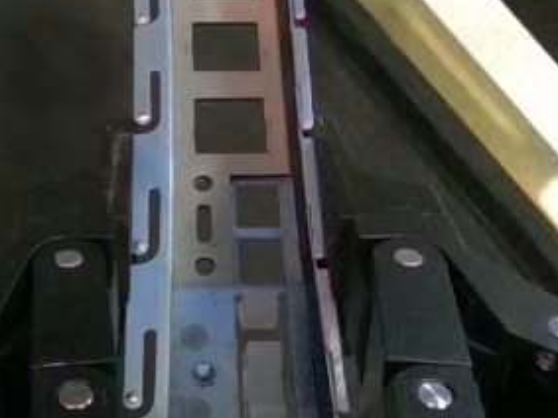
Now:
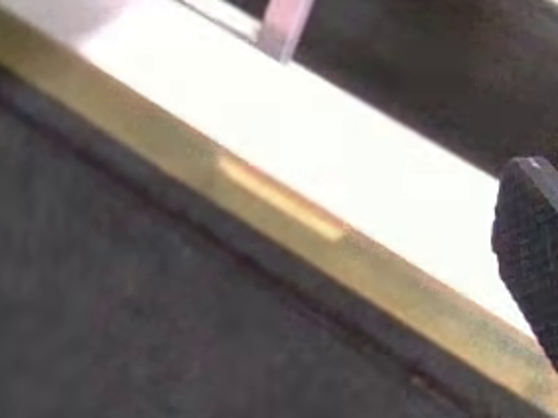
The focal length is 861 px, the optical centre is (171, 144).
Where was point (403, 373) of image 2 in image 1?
out of view
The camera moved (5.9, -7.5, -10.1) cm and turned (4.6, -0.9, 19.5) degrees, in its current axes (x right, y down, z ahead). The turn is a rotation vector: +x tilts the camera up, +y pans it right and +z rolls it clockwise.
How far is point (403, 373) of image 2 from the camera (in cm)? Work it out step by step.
Same point in image 1: out of view, so can't triangulate
Depth ≈ 42.9 cm
